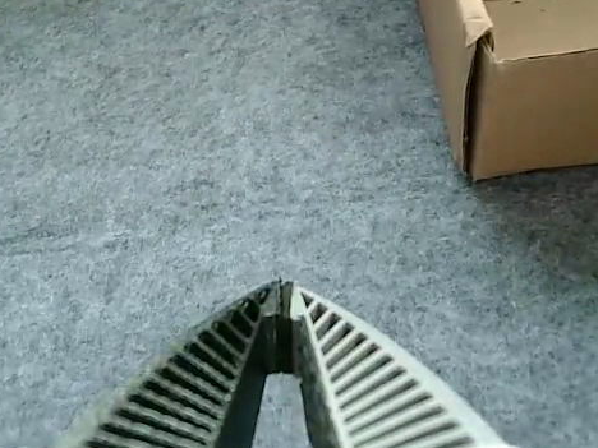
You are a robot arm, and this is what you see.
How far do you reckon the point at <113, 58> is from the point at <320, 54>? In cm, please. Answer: 9.5 centimetres.
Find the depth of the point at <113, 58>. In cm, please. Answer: 25.9 centimetres.
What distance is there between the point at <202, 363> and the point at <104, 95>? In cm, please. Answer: 17.9 centimetres.
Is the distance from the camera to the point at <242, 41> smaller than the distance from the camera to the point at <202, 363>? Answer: No.
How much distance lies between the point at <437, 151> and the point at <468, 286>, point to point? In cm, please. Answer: 5.1 centimetres.
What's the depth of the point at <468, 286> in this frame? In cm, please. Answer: 17.5 centimetres.
